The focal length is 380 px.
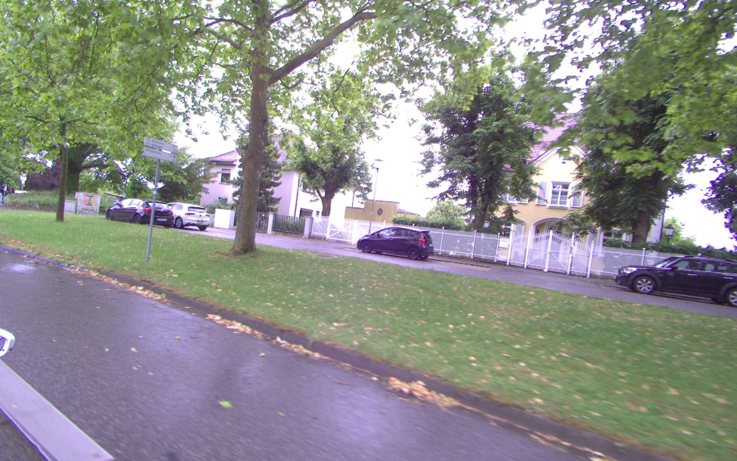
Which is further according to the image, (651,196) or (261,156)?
(651,196)

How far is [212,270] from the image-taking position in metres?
8.95

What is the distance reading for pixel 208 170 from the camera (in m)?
37.5

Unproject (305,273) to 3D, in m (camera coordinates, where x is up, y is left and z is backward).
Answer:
(-0.77, 1.59, -9.33)

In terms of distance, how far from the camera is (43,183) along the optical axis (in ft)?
217

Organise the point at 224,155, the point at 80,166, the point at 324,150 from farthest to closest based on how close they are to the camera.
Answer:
the point at 224,155 → the point at 80,166 → the point at 324,150

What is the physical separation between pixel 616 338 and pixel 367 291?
15.0 ft

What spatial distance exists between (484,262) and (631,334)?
15.5 meters

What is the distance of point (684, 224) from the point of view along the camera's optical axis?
115 feet

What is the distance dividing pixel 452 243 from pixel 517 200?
19.7ft

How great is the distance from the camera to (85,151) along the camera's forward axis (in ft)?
105

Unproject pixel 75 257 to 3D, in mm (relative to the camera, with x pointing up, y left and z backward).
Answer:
(-406, 7232, -9308)

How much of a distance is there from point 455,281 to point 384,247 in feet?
29.9

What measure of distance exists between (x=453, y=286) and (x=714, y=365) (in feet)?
16.6

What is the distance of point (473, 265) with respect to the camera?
19.0 m

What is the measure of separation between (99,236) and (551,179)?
93.1 feet

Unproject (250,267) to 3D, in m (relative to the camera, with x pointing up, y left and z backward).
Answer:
(-0.66, 3.06, -9.66)

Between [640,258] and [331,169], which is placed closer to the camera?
[640,258]

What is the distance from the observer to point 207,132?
57.1ft

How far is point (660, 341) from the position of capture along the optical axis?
616 cm

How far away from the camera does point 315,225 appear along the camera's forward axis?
2750 centimetres

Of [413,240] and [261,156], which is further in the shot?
[413,240]

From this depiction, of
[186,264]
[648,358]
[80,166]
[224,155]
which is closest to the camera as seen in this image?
[648,358]
